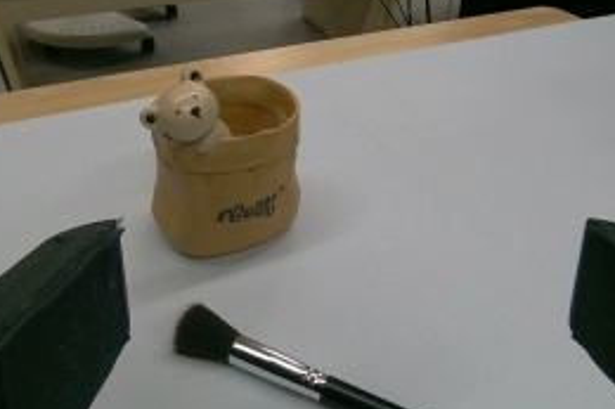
Estimate the tan bear-faced cup's real width, not how big it looks in the image. I'd say 71 mm.
